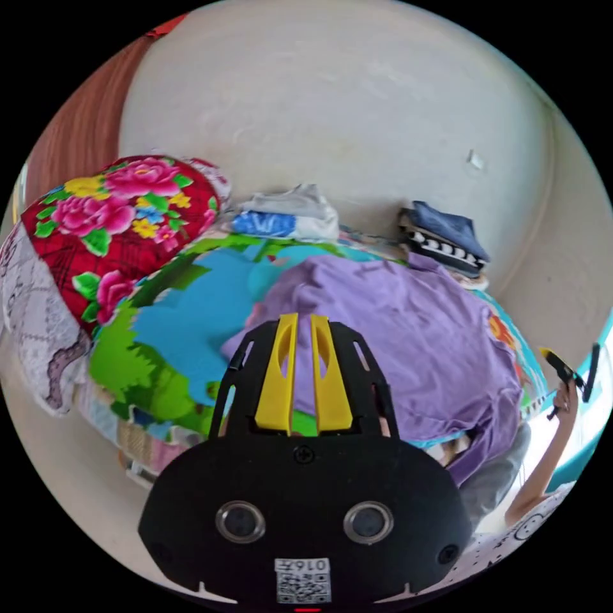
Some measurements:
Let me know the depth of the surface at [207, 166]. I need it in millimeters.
685mm.
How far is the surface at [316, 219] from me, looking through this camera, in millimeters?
711mm.
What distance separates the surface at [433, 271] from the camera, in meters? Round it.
0.60m.
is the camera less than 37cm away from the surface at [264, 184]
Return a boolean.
False
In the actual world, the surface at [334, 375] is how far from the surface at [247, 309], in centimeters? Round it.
36cm.
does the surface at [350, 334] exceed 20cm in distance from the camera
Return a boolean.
False
